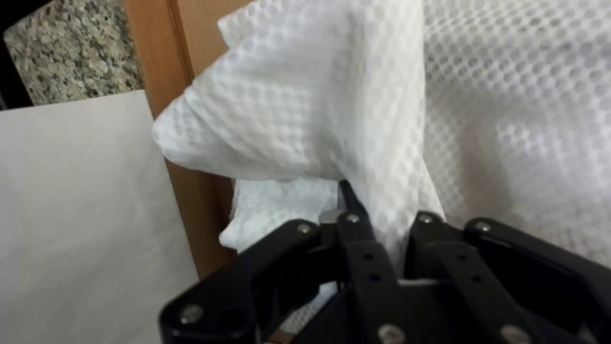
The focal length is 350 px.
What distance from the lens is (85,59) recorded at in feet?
1.095

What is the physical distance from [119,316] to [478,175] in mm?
250

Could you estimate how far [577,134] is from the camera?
0.160 meters

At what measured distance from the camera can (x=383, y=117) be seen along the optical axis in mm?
133

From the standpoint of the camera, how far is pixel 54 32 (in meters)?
0.336

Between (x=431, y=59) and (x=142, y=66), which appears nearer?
(x=431, y=59)

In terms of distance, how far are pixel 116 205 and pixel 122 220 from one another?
0.012 meters

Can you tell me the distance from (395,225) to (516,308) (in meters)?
0.058

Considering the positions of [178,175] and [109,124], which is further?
[178,175]

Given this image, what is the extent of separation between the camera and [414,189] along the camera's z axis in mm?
135

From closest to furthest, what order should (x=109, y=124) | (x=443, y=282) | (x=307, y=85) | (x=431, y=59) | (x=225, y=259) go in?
1. (x=443, y=282)
2. (x=307, y=85)
3. (x=431, y=59)
4. (x=109, y=124)
5. (x=225, y=259)

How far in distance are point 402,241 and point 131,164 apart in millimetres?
206

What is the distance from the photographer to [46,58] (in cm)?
35.1

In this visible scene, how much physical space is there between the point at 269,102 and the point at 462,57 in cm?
10.6

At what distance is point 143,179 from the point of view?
0.864 feet

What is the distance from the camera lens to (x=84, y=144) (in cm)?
22.5

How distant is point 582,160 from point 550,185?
0.058ft

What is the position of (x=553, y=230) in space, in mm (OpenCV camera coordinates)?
(122, 28, 174)

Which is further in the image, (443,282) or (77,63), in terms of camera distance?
(77,63)

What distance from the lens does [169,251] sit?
0.283 metres

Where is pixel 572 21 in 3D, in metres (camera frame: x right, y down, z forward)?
(0.118, -0.068, 0.157)

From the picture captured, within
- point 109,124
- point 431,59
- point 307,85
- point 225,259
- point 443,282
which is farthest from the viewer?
point 225,259

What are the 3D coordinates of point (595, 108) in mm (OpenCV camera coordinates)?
(127, -28, 154)
